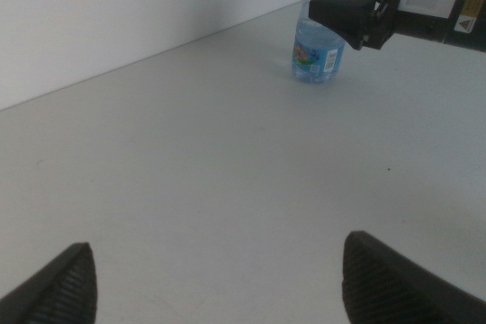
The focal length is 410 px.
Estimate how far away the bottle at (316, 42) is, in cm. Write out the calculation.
Physical span ≈ 6.2 cm
Edges: (295, 39), (343, 46)
Span in the image = √((343 - 295)² + (46 - 39)²) = 49 px
Depth = focal length · physical span / span in the image = 410 · 6.2 / 49 = 51.9 cm
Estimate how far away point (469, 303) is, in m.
0.077
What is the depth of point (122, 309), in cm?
38.9
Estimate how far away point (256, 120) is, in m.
0.540
